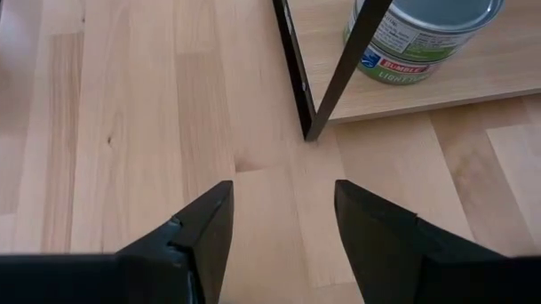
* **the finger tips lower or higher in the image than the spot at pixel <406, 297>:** Higher.
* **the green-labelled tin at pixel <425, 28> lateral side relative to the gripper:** Right.
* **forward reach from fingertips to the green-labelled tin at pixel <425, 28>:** 0.094 m.
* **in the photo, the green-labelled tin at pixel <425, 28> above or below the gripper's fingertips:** Above.
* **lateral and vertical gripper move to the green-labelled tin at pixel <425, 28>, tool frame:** Right 0.094 m / up 0.059 m.
